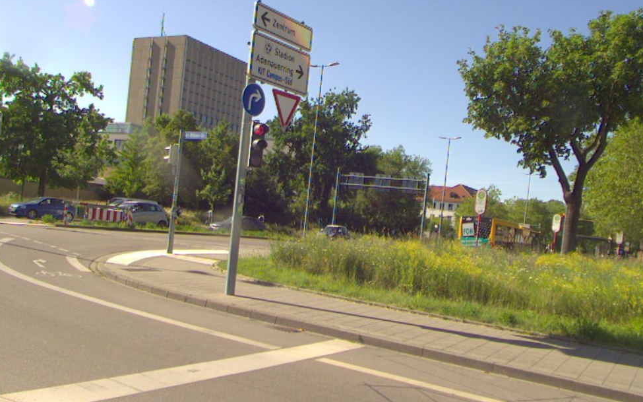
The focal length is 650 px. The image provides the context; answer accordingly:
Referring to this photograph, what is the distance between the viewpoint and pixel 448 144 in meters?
74.5

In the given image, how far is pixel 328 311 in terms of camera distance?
37.2 ft

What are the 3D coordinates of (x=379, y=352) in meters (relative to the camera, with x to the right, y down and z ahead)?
(0.81, 2.03, 9.03)

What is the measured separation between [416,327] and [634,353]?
3.44m

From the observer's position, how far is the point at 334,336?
9.81 meters

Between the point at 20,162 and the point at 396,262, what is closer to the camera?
the point at 396,262

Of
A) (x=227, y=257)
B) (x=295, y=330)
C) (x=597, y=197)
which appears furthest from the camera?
(x=597, y=197)

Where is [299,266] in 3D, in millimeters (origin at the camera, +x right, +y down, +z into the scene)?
(-554, 1573, 16056)

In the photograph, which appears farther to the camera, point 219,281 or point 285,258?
point 285,258

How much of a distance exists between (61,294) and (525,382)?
24.1 feet

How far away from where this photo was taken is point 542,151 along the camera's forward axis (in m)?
25.8

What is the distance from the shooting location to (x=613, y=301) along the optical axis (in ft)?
40.8

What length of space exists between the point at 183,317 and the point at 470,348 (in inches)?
170

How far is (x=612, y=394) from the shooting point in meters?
7.90

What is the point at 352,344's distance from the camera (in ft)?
30.9

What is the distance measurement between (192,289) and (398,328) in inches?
167

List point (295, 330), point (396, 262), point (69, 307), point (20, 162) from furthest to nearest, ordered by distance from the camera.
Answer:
point (20, 162), point (396, 262), point (295, 330), point (69, 307)

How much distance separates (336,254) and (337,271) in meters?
0.39

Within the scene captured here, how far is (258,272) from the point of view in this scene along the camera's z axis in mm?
15144

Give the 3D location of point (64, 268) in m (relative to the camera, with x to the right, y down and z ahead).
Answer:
(-5.65, 1.45, 14.14)

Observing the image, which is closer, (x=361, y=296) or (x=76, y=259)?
(x=361, y=296)

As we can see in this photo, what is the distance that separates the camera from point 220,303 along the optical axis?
11.1m

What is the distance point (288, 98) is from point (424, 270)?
15.7 ft
